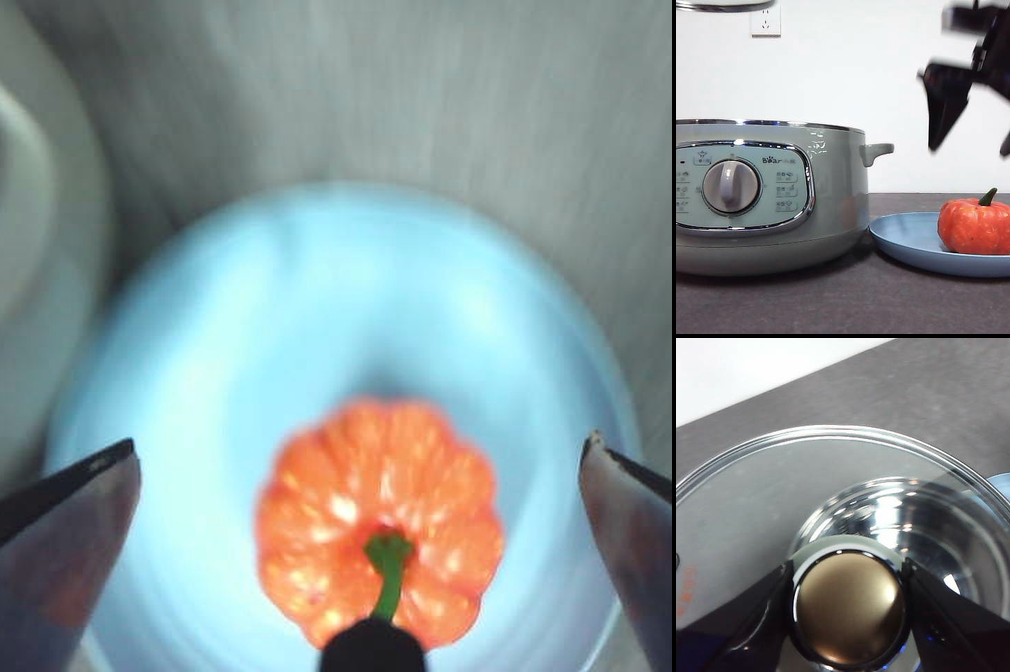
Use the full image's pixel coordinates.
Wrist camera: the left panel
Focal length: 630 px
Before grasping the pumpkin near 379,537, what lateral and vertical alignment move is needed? About 1 cm right and 5 cm down.
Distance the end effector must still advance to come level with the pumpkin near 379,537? Estimated 3 cm.
